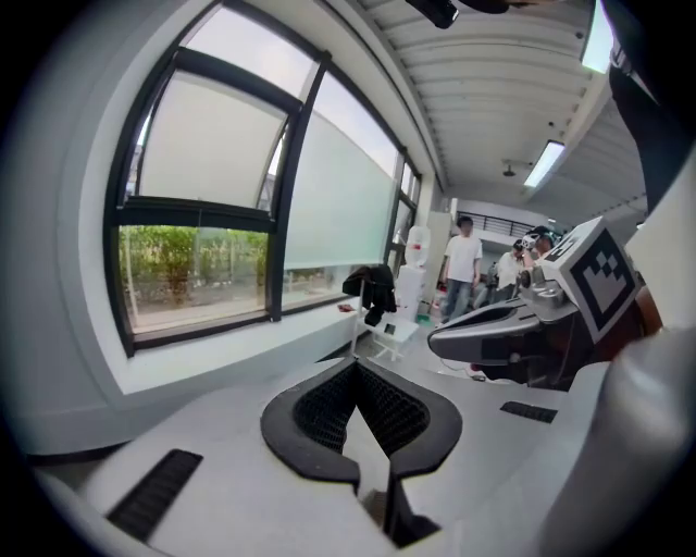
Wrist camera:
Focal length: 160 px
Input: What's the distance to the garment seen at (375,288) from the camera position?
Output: 1.20 m
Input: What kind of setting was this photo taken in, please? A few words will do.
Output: Indoors, in a large room
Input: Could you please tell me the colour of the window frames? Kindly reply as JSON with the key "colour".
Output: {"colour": "black"}
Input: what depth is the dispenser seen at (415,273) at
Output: 1.75 m
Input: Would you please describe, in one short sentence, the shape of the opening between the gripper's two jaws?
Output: The opening is roughly diamond-shaped, with a point at the far end.
